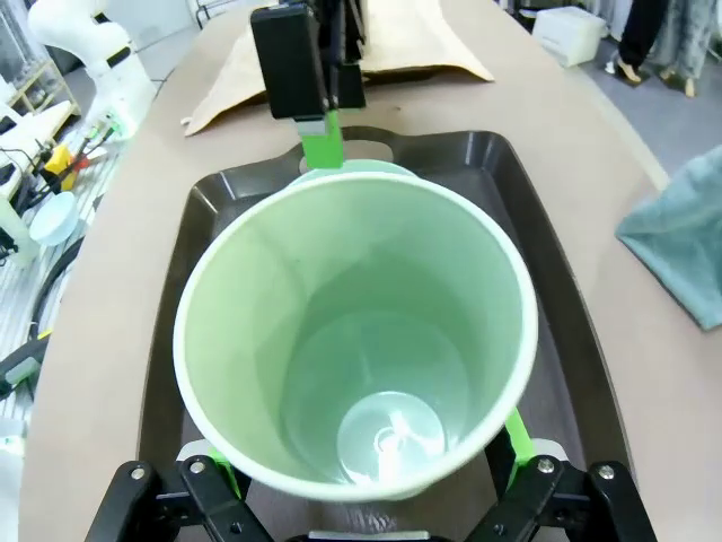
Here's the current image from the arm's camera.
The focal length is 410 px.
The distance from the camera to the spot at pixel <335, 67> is 19.4 cm.
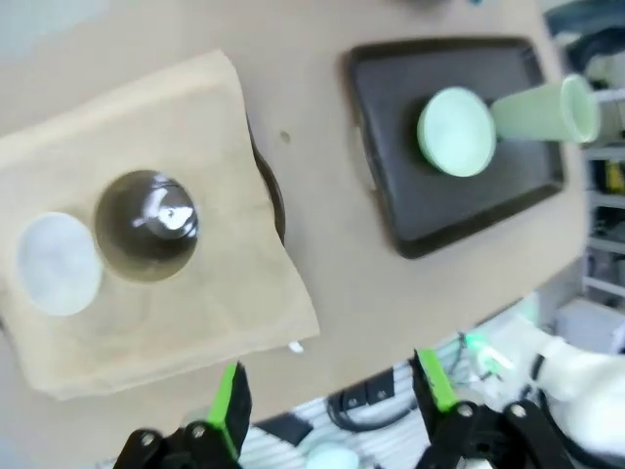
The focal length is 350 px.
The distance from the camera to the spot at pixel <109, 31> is 32.1 cm.
